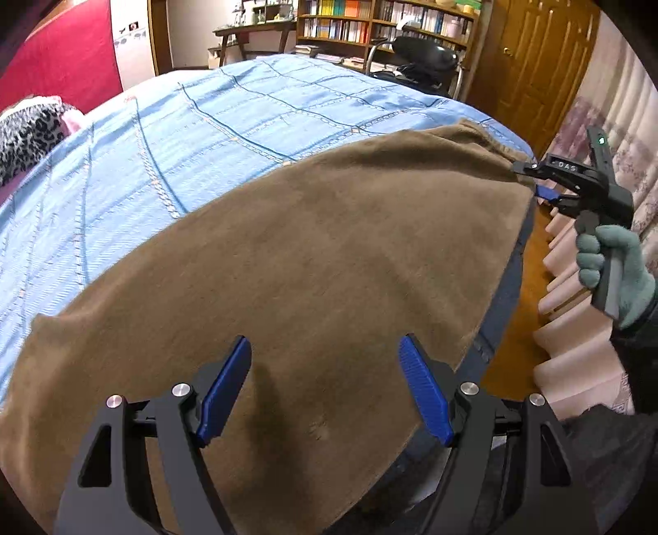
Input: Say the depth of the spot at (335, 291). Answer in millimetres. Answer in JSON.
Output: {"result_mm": 156}
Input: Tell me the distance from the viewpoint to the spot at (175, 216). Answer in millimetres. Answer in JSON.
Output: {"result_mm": 226}
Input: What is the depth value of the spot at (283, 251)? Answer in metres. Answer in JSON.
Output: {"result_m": 0.166}
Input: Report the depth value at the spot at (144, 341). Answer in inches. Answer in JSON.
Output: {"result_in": 4.7}
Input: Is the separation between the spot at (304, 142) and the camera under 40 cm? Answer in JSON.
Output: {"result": true}
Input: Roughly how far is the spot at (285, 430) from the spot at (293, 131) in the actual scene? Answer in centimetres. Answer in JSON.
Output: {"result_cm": 36.4}
